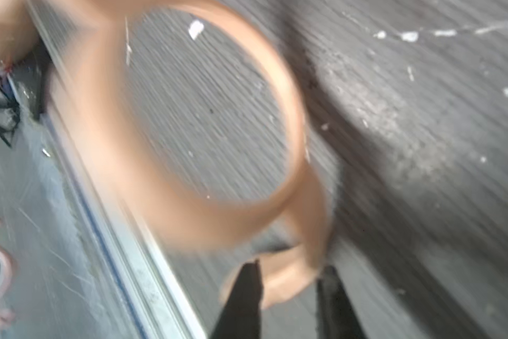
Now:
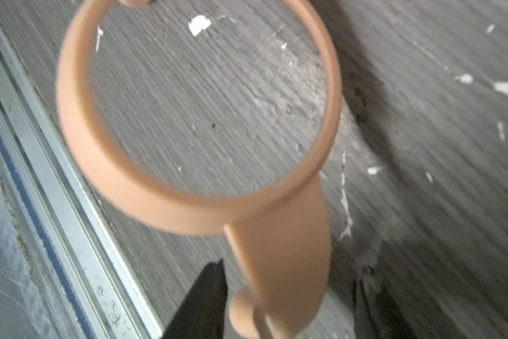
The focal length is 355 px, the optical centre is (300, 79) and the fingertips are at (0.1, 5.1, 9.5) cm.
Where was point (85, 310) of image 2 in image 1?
[129, 292]
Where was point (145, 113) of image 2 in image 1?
[163, 110]
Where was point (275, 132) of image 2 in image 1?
[255, 108]
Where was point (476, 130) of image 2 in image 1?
[393, 76]
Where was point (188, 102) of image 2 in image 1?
[192, 94]
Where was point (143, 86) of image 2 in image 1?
[160, 88]
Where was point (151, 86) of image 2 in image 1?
[166, 86]
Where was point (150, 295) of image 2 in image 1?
[178, 273]
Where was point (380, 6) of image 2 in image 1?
out of view
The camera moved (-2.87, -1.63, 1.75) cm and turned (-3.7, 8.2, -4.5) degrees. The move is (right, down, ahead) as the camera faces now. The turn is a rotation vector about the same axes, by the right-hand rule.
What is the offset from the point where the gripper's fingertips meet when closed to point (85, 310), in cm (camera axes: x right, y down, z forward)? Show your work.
Match in image 1: (129, 292)
Lens distortion: small
Corrected for the turn = (129, 292) rotated by (3.7, -8.2, 4.5) degrees = (52, 262)
Disparity in y = 262 - 310 = -48 px
Pixels from centre = 262 - 79 = 183 px
Depth = (focal length * move down - pixels from centre * move ahead) / disparity = (355 * (-1.63) - 183 * 1.75) / (-48) = (-578.65 - 320.25) / (-48) = -898.9 / (-48) = 18.7 cm
Right of the camera ≈ -11.3 cm
Down from the camera ≈ 11.4 cm
Offset = (right, down, depth) - fingertips = (-11.3, 11.4, 18.7) - (0.1, 5.1, 9.5) = (-11.4, 6.3, 9.2) cm
Between the fingers? no
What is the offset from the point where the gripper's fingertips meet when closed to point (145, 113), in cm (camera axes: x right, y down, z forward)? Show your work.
Match in image 1: (163, 110)
Lens distortion: small
Corrected for the turn = (163, 110) rotated by (3.7, -8.2, 4.5) degrees = (100, 75)
Disparity in x = 100 - 145 = -45 px
Pixels from centre = 100 - 300 = -200 px
Depth = (focal length * move right - pixels from centre * move ahead) / disparity = (355 * (-2.87) - (-200) * 1.75) / (-45) = (-1018.85 - (-350)) / (-45) = -668.85 / (-45) = 14.9 cm
Right of the camera = (x - centre x) * depth / focal length = (145 - 300) * 14.9 / 355 = -6.5 cm
Down from the camera = (y - centre y) * depth / focal length = (113 - 79) * 14.9 / 355 = 1.4 cm
Offset = (right, down, depth) - fingertips = (-6.5, 1.4, 14.9) - (0.1, 5.1, 9.5) = (-6.6, -3.7, 5.4) cm
Between the fingers? no
